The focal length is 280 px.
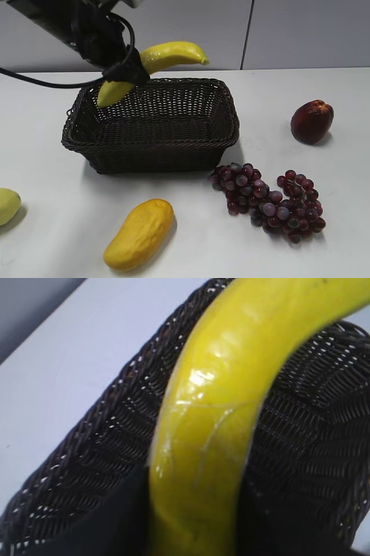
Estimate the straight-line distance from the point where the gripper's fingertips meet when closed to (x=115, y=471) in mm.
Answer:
174

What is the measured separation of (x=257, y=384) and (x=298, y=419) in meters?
0.221

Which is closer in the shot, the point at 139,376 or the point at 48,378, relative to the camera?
the point at 139,376

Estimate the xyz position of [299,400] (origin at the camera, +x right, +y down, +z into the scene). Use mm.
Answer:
(115, -9, 290)

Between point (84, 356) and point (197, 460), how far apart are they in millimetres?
285

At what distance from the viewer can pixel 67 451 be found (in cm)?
23.7

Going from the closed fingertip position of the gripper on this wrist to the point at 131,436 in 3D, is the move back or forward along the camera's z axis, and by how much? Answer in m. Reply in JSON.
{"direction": "forward", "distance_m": 0.159}

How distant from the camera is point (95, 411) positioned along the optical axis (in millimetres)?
245

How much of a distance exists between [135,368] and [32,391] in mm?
147

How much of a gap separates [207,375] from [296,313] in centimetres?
3.2

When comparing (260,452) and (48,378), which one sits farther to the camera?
(48,378)

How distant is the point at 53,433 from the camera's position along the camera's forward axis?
0.311 meters

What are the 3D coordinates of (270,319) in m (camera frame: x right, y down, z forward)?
(0.024, -0.026, 0.082)

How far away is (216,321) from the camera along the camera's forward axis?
85 mm

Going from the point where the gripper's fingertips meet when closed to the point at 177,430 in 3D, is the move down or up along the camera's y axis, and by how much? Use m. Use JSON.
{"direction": "up", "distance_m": 0.026}

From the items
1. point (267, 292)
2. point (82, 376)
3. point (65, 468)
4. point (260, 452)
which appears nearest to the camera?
point (267, 292)

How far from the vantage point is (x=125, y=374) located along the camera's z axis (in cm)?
25.5

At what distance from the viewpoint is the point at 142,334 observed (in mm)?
331

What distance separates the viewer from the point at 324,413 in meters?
0.282

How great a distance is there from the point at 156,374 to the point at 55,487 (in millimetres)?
132

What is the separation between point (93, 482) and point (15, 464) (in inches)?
3.91

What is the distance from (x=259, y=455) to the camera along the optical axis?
28.2 cm

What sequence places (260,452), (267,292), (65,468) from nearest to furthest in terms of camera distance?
1. (267,292)
2. (65,468)
3. (260,452)

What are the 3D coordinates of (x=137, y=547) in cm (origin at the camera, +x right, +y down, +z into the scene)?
(-1.6, 4.5, 9.3)

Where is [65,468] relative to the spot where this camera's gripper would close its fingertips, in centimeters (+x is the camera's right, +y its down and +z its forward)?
(-10.3, 1.7, 11.7)

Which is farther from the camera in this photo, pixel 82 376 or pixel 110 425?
pixel 82 376

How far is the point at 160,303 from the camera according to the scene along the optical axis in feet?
1.116
